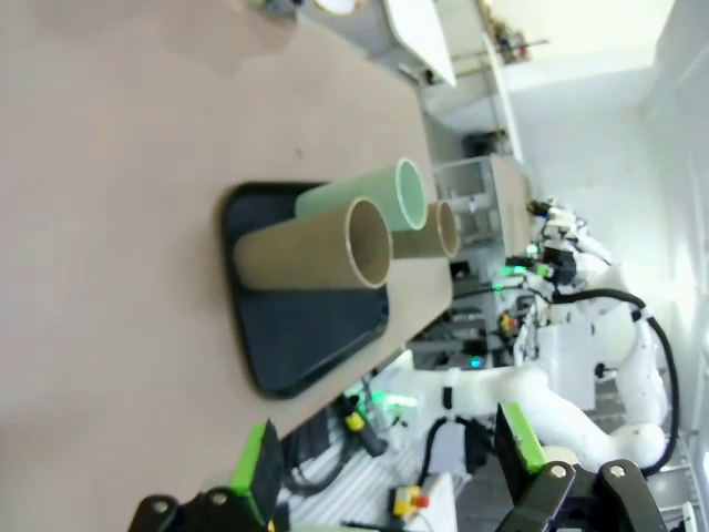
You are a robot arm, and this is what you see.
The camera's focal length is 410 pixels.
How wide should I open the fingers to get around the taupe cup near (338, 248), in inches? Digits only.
2.8

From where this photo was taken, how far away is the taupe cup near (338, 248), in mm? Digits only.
348

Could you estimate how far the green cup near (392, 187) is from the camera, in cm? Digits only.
44.9

